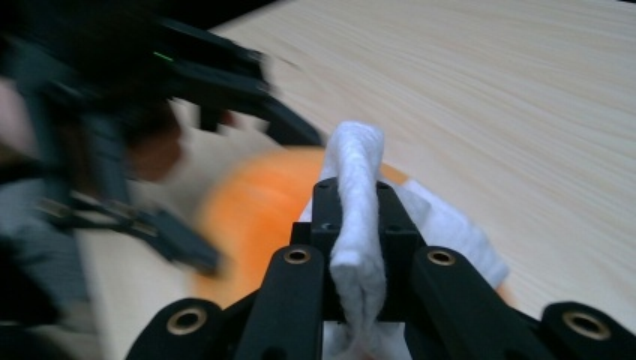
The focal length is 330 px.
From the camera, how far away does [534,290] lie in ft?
0.588

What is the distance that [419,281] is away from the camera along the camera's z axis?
0.063 m

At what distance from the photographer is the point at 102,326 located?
0.667 ft

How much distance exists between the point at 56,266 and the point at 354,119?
3.996 ft

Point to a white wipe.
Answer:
(357, 159)

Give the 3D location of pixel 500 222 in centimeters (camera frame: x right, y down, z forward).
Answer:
(11.8, 2.8, 21.0)

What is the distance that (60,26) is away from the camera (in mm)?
124

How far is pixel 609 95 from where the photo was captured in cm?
27.2

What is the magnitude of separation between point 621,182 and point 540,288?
0.344 ft

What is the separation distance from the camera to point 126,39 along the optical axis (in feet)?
0.483

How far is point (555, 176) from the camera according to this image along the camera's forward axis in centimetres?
22.7

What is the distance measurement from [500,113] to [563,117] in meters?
0.046

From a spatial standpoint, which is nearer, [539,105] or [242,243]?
[242,243]

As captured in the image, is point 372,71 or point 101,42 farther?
point 372,71

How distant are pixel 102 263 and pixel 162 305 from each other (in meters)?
0.068

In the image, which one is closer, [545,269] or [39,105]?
[39,105]

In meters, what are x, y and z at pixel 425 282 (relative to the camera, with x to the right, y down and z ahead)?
(0.020, 0.019, 0.061)

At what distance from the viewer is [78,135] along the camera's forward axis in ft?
0.455
